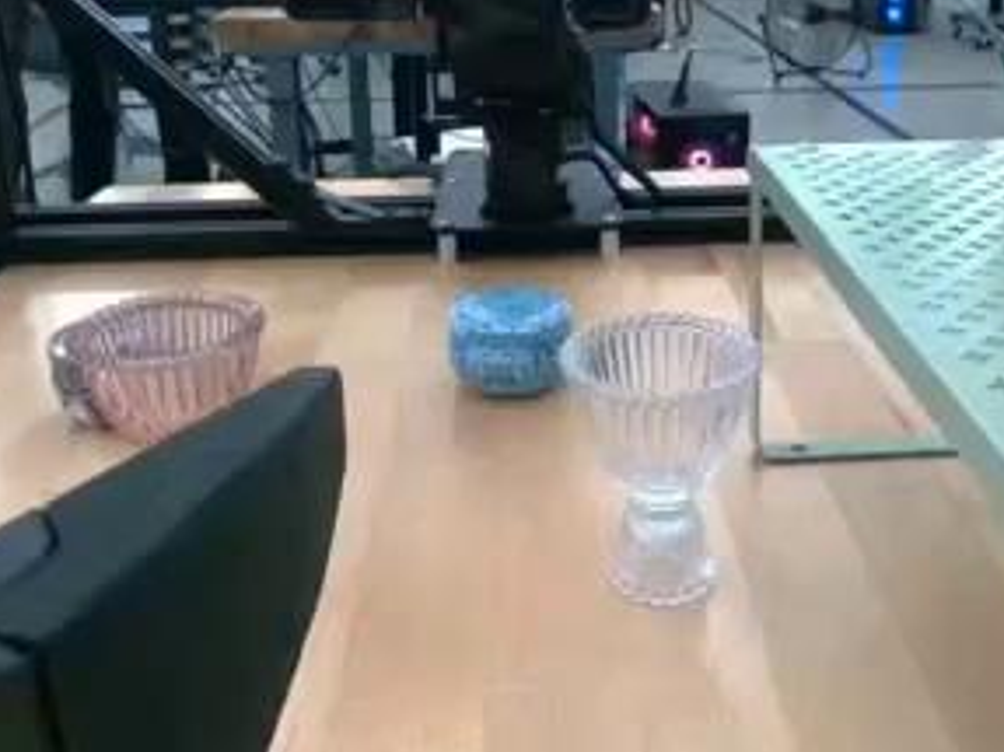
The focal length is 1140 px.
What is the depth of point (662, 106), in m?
3.104
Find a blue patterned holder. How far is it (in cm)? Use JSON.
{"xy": [505, 320], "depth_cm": 54.7}
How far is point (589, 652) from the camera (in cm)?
37.4
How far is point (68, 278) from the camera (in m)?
0.720
